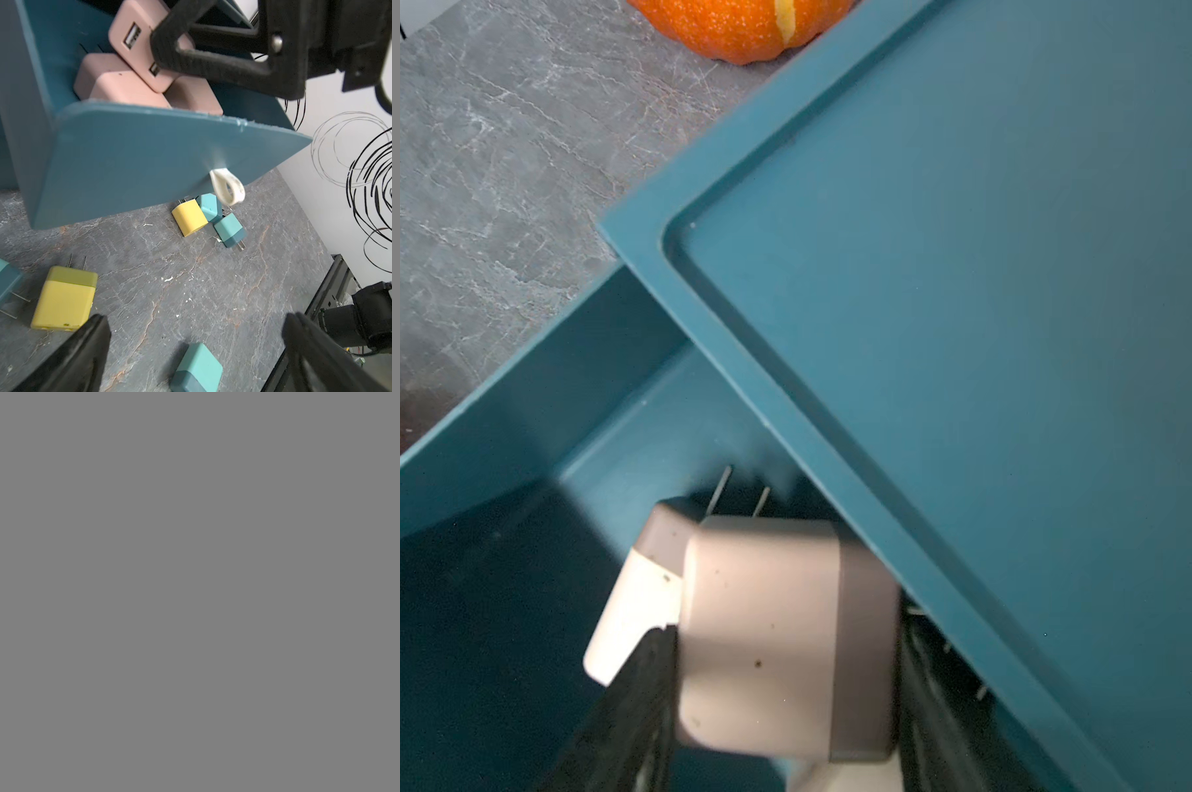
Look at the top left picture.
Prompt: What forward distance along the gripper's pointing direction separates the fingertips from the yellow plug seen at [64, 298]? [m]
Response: Still 0.068m.

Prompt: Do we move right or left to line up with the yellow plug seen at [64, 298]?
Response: Pretty sure it's left.

